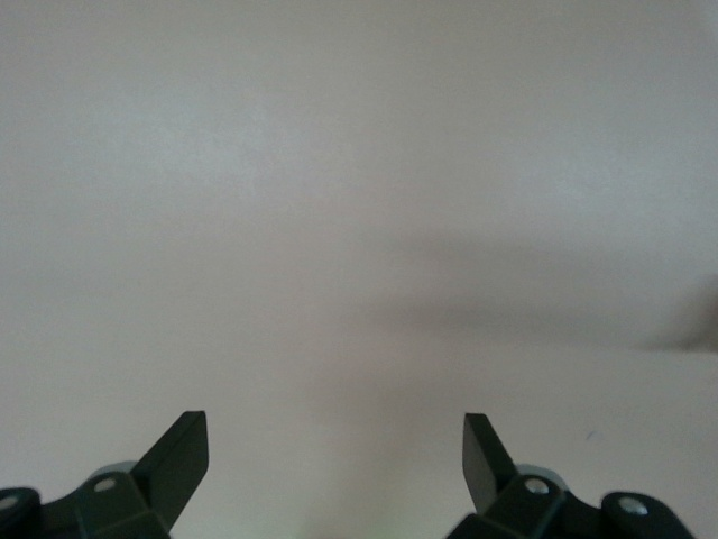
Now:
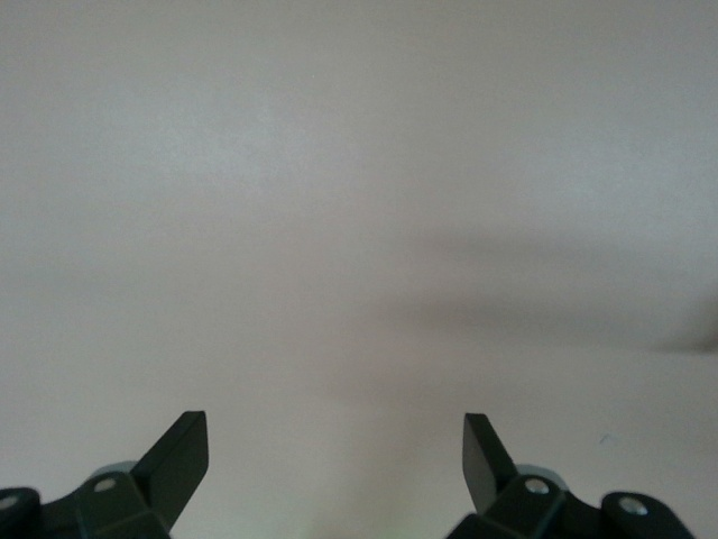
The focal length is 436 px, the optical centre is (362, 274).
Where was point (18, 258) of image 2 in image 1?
[3, 258]
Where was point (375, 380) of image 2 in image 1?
[368, 379]
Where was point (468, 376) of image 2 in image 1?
[460, 375]
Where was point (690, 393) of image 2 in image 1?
[673, 390]
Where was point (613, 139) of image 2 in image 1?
[600, 143]
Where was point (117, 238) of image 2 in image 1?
[107, 238]
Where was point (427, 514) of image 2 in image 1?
[419, 513]
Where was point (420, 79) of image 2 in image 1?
[414, 81]
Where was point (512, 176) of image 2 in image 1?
[503, 178]
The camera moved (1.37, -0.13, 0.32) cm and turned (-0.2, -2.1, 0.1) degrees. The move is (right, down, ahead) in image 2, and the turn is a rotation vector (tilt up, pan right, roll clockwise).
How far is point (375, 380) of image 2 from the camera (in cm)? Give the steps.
Same point in image 1: (368, 379)
Lens distortion: small
Corrected for the turn = (368, 379) rotated by (0.2, 2.1, -0.1) degrees = (384, 377)
Disparity in x = 384 - 375 = 9 px, too small to triangulate
Estimated depth ~ 64.2 cm
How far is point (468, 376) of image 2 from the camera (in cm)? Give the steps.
Same point in image 1: (460, 375)
Lens distortion: small
Corrected for the turn = (460, 375) rotated by (0.2, 2.1, -0.1) degrees = (477, 374)
Disparity in x = 477 - 468 = 9 px, too small to triangulate
Estimated depth ~ 63.9 cm
